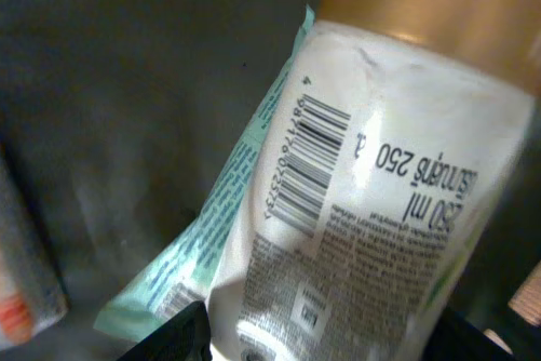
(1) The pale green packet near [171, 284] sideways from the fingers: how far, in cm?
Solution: Left by 4.8 centimetres.
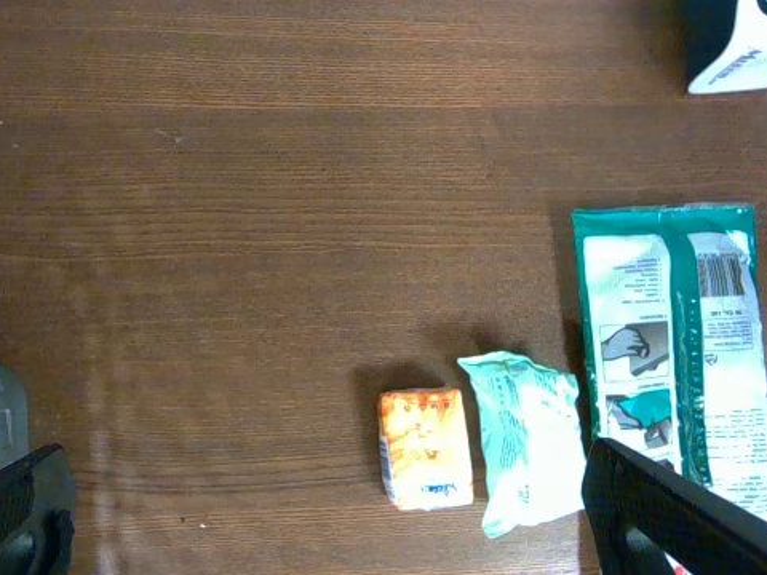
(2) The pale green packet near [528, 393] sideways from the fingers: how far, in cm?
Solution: Right by 12.2 centimetres.
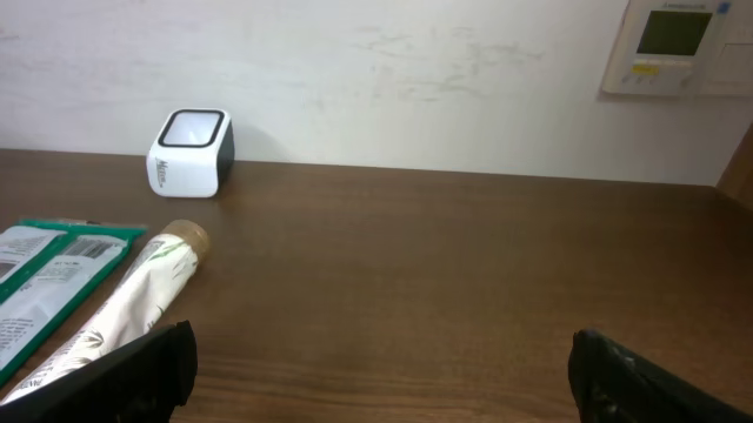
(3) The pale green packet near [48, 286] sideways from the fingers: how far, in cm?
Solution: Left by 28.3 centimetres.
